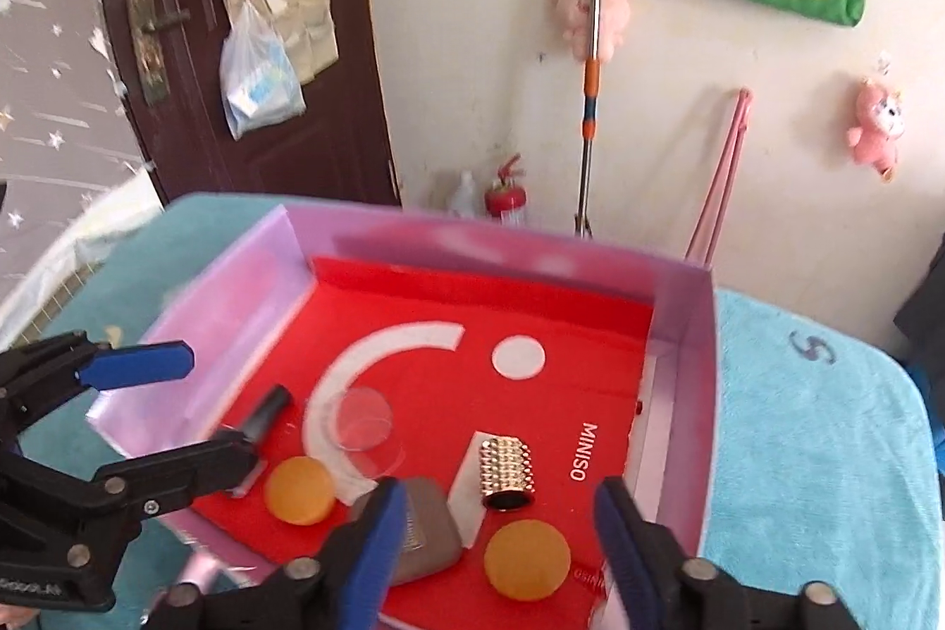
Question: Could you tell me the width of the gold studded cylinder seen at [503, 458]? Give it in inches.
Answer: 0.9 in

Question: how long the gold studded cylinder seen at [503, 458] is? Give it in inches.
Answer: 1.4 in

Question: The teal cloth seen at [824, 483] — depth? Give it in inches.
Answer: 7.9 in

